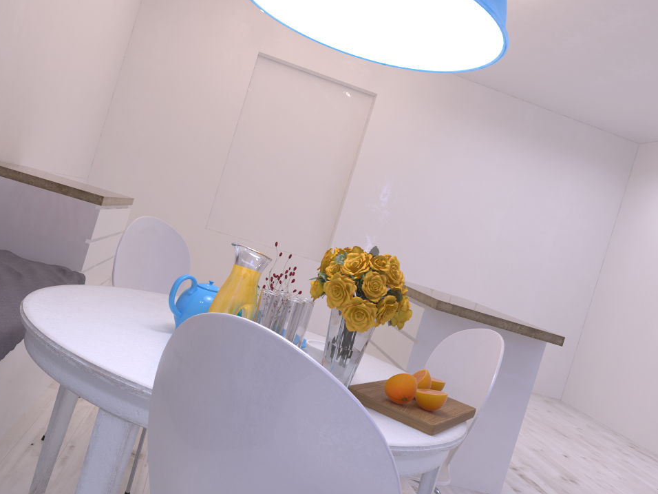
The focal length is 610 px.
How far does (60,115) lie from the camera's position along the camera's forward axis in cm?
425

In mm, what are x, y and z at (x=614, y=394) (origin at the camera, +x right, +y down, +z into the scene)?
(2768, 1429, 5926)

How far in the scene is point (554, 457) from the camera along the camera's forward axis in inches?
161

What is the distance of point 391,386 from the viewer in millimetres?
1363

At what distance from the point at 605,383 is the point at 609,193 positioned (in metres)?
2.03

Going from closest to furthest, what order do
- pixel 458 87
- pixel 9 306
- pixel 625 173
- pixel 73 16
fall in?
1. pixel 9 306
2. pixel 73 16
3. pixel 458 87
4. pixel 625 173

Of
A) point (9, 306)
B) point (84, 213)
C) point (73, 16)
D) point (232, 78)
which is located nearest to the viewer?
point (9, 306)

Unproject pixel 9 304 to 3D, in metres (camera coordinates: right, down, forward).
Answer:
(-0.98, 0.18, 1.89)

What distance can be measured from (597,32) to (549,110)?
6.93ft

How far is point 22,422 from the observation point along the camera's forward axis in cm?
222

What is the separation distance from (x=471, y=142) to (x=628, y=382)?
9.08ft

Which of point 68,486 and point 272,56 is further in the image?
point 272,56

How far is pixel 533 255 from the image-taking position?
6.51m

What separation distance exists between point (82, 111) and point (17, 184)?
87.4 inches

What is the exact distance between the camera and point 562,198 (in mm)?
6529

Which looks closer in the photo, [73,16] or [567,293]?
[73,16]

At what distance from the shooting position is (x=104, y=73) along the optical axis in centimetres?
509

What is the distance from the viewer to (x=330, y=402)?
2.26 ft

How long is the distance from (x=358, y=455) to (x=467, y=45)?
99 centimetres

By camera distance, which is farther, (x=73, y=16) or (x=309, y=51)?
(x=309, y=51)

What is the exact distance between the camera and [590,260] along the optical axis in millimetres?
6639

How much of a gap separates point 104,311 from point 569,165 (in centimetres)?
599

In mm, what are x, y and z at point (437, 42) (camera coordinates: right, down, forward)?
(253, -477, 1418)
